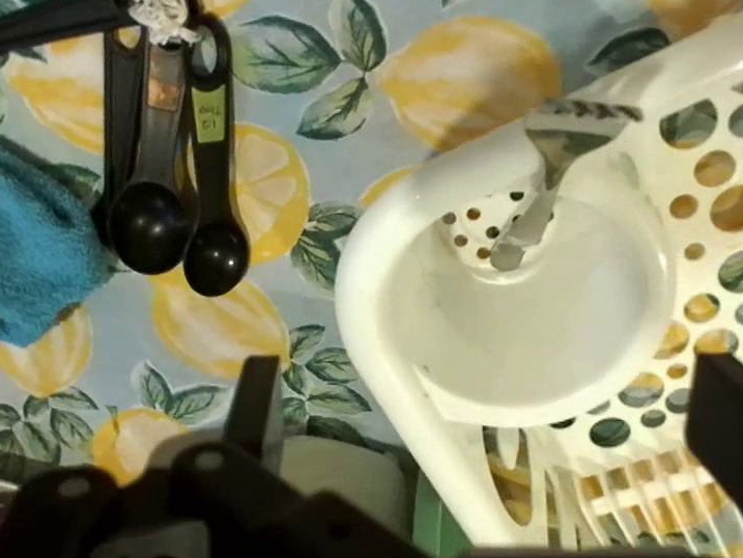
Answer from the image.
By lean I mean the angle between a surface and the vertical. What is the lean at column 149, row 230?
Around 82 degrees.

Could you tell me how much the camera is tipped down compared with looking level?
Around 62 degrees.

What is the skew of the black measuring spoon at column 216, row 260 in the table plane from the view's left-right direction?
Around 86 degrees.

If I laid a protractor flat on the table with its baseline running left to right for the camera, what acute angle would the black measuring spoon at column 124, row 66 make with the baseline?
Around 79 degrees.

